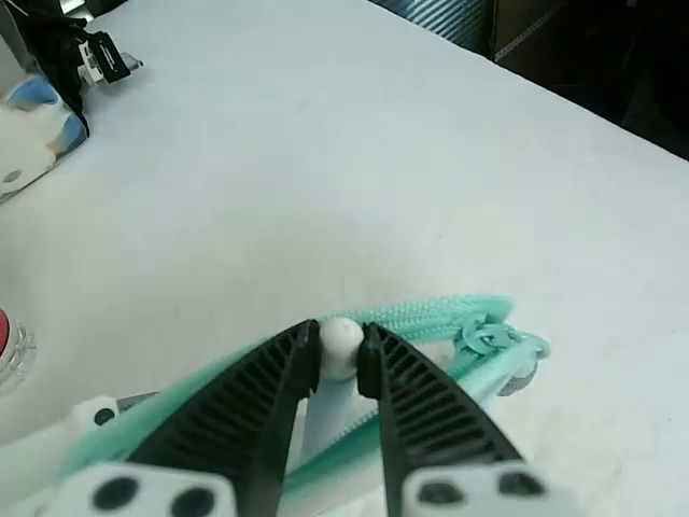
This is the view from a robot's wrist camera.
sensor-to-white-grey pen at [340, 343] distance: 14 cm
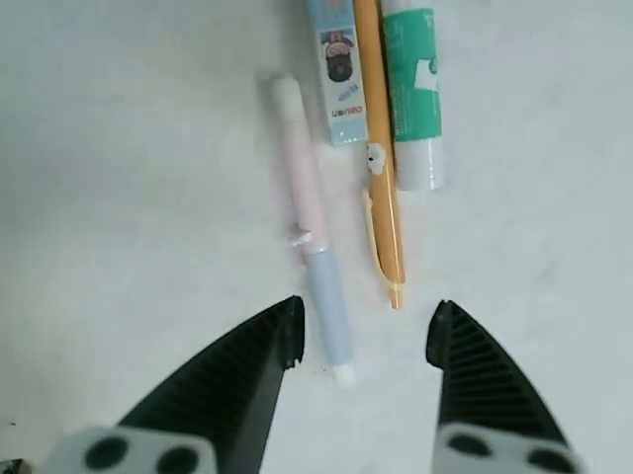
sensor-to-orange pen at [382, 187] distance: 20 cm
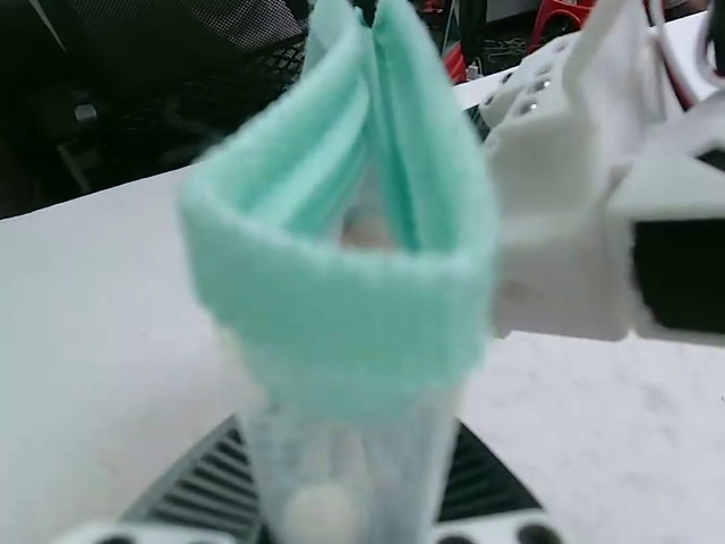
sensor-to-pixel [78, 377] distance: 31 cm
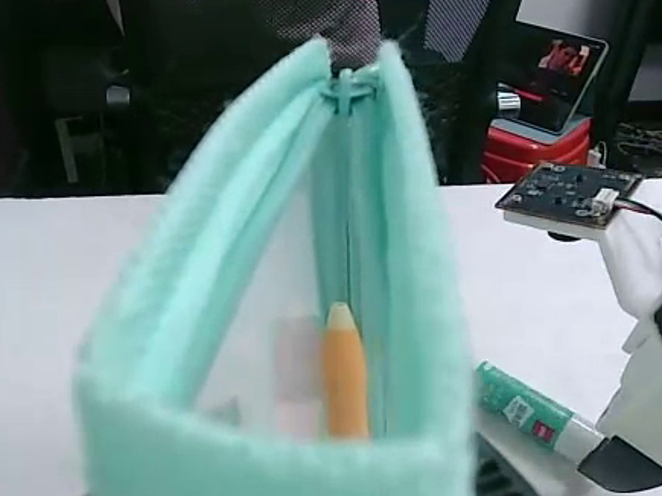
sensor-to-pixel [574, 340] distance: 39 cm
